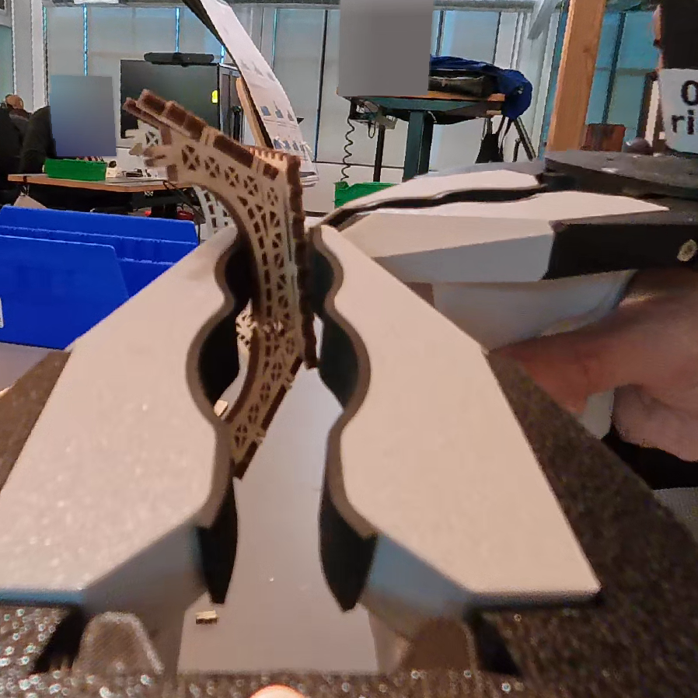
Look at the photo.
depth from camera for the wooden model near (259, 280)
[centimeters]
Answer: 13 cm from the camera.
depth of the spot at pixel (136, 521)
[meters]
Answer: Its depth is about 0.07 m.
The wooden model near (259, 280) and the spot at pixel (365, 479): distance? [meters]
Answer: I'd say 0.06 m.
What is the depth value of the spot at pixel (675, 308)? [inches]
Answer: Looks like 8 in.
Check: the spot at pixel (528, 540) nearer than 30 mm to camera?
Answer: Nope
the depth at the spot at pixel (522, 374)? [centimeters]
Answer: 10 cm from the camera.
